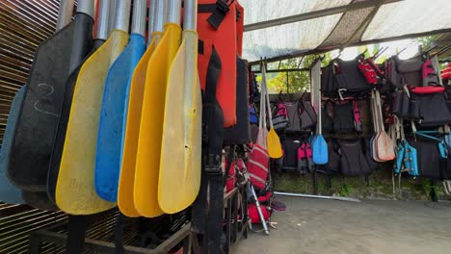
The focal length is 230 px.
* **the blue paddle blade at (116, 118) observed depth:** 605 mm
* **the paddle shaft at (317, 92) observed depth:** 2698 mm
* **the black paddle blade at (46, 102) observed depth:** 596 mm
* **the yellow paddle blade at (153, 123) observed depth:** 577 mm
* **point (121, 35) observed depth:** 642 mm
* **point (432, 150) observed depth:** 2325 mm
